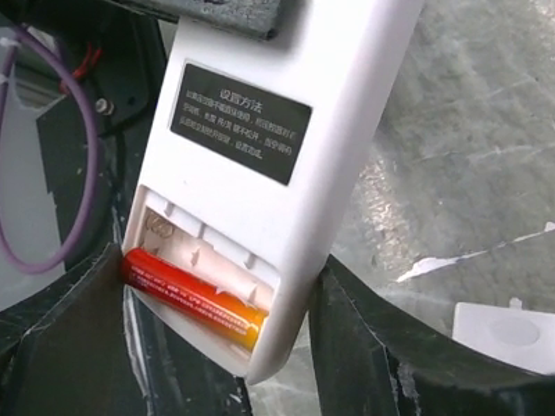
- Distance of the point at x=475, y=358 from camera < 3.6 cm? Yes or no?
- No
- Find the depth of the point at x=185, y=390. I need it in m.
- About 0.32 m
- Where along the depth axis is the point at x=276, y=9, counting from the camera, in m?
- About 0.10 m
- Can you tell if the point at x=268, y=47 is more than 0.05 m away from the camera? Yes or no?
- Yes
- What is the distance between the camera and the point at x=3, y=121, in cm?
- About 44 cm
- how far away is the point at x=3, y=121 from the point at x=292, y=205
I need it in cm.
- About 41 cm
